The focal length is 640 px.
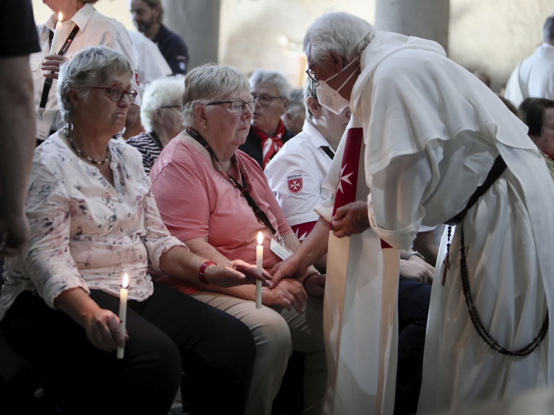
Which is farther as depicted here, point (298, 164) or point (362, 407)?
point (298, 164)

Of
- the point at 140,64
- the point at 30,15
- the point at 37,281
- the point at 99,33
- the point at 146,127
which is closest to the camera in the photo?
the point at 30,15

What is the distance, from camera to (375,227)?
88.6 inches

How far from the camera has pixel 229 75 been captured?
291 cm

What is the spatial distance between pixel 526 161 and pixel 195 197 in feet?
4.25

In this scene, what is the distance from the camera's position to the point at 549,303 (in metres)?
2.24

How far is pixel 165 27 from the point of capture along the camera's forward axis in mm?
6450

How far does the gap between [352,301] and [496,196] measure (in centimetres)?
71

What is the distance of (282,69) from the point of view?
9.44m

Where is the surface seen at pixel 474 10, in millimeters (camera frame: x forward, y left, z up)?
(8918, -2742, 2745)

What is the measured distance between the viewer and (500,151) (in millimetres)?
2214

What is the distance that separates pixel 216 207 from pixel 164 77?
167 centimetres

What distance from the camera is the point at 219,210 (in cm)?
275

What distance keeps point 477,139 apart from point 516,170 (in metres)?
0.18

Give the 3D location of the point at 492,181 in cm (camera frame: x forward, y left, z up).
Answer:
(226, -76, 9)

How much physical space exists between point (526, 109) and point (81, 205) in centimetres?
312

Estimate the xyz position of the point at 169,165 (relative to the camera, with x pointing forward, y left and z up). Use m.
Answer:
(2.72, 0.46, 0.18)

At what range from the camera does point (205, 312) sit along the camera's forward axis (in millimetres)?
2339

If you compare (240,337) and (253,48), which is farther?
(253,48)

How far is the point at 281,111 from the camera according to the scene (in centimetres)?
476

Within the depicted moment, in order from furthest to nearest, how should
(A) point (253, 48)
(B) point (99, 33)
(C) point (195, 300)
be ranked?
(A) point (253, 48) → (B) point (99, 33) → (C) point (195, 300)

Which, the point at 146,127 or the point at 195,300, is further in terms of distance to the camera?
the point at 146,127

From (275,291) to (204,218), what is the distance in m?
0.43
